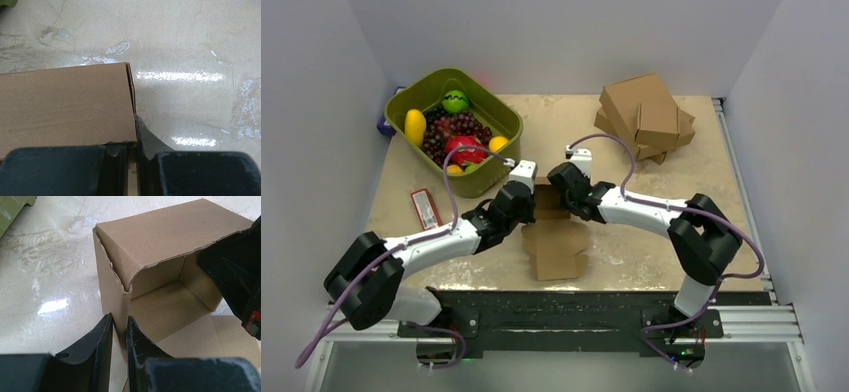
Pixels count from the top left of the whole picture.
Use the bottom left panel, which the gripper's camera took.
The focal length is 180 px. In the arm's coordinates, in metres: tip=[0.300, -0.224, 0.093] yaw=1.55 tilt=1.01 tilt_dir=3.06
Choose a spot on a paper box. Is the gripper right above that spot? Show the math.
Paper box: at (164, 237)
Where the gripper would land: (119, 320)
Gap right in the image ≈ 0.023 m
Gap up in the image ≈ 0.047 m
Image right, in the arm's axes = (cos(yaw), sin(yaw)) = (cos(1.55), sin(1.55)) = (0.021, 1.000)
Image up, in the arm's axes = (-sin(yaw), cos(yaw)) = (-1.000, 0.021)
Move = gap right × image right + gap up × image up = 0.023 × (0.021, 1.000) + 0.047 × (-1.000, 0.021) = (-0.047, 0.024) m
Goal = tip + move = (0.300, -0.224) + (-0.047, 0.024) = (0.253, -0.200) m
Length of the move = √((-0.047)² + 0.024²) = 0.053 m
Lined up (within 0.02 m)? 0.053 ≥ 0.02, so no
